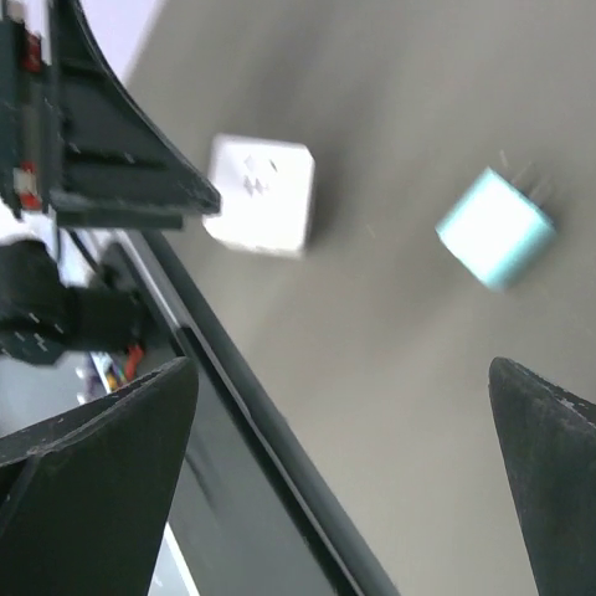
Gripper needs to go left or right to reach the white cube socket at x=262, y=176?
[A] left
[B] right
A
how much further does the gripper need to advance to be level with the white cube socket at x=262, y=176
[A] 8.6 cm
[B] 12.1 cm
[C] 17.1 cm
C
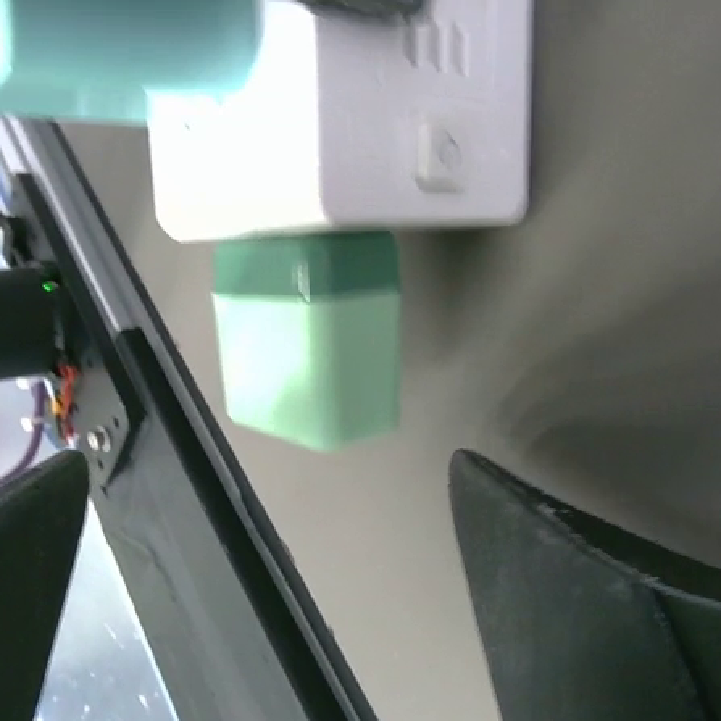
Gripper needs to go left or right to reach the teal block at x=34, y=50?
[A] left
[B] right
A
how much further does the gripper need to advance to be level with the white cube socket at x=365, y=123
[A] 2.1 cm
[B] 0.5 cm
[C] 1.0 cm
A
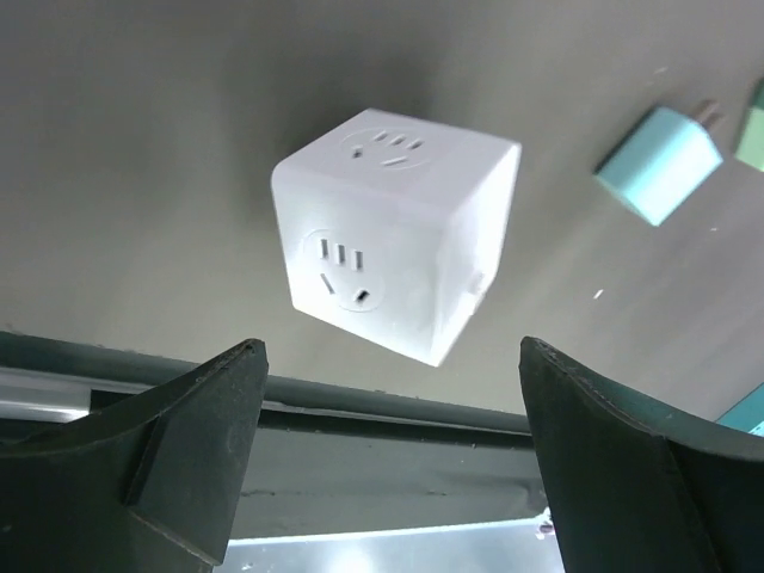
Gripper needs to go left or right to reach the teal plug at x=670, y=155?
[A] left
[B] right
B
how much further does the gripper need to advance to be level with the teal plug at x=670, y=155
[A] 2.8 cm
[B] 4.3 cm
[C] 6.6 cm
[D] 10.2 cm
D
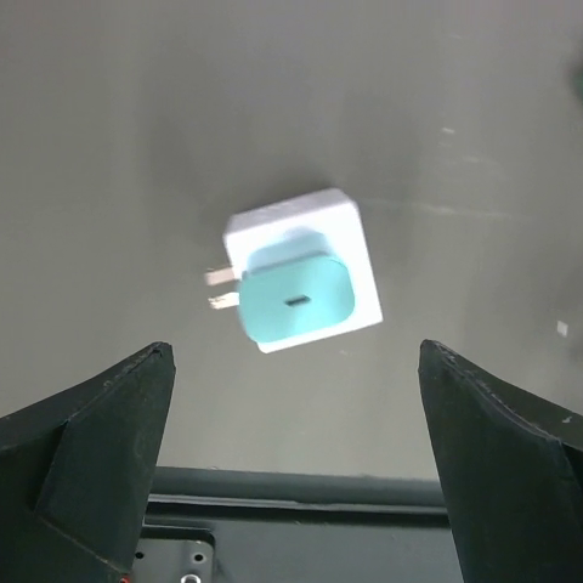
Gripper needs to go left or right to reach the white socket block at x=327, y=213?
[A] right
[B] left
A
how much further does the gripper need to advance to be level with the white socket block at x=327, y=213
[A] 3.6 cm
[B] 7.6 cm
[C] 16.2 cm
B
